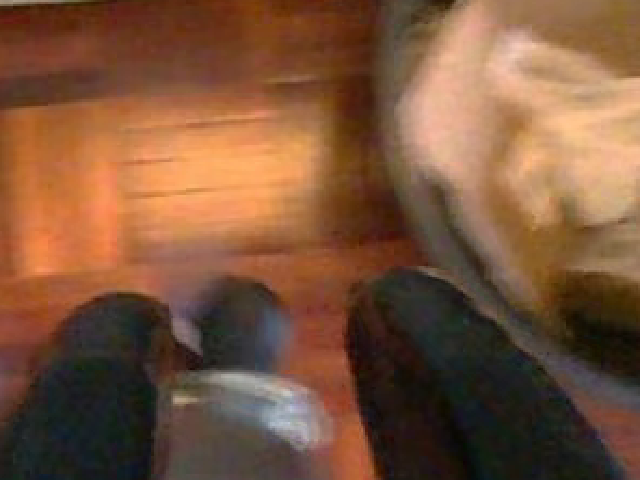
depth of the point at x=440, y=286 94 millimeters
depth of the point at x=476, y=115 461 millimeters
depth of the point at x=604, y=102 467 millimeters
